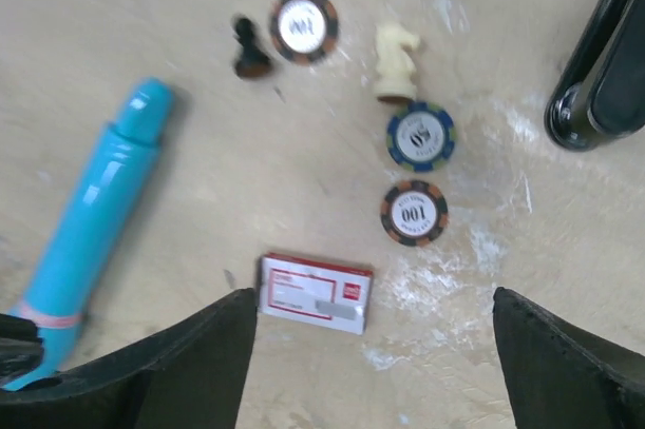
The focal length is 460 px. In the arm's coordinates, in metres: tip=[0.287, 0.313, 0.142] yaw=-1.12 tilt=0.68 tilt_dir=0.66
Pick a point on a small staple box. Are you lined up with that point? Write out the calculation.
Small staple box: at (315, 292)
Going straight down, the gripper lands at: (411, 252)
Gap right in the picture ≈ -0.059 m
Gap up in the picture ≈ -0.025 m
Picture right, in the arm's axes = (cos(yaw), sin(yaw)) = (cos(-1.12), sin(-1.12)) = (0.436, -0.900)
Picture up, in the arm's axes = (-sin(yaw), cos(yaw)) = (0.900, 0.436)
Move = gap right · picture right + gap up · picture up = -0.059 · (0.436, -0.900) + (-0.025) · (0.900, 0.436) = (-0.048, 0.042) m
Target = tip + move = (0.287, 0.313) + (-0.048, 0.042) = (0.239, 0.355) m
Length of the move = √((-0.048)² + 0.042²) = 0.064 m
Lined up (within 0.02 m)? 0.064 ≥ 0.02, so no
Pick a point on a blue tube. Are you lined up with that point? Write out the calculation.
Blue tube: at (51, 305)
Going straight down, the gripper lands at: (411, 252)
Gap right in the picture ≈ -0.228 m
Gap up in the picture ≈ -0.035 m
Picture right, in the arm's axes = (cos(yaw), sin(yaw)) = (cos(-1.12), sin(-1.12)) = (0.436, -0.900)
Picture up, in the arm's axes = (-sin(yaw), cos(yaw)) = (0.900, 0.436)
Move = gap right · picture right + gap up · picture up = -0.228 · (0.436, -0.900) + (-0.035) · (0.900, 0.436) = (-0.131, 0.190) m
Target = tip + move = (0.287, 0.313) + (-0.131, 0.190) = (0.156, 0.503) m
Length of the move = √((-0.131)² + 0.190²) = 0.231 m
Lined up (within 0.02 m)? 0.231 ≥ 0.02, so no
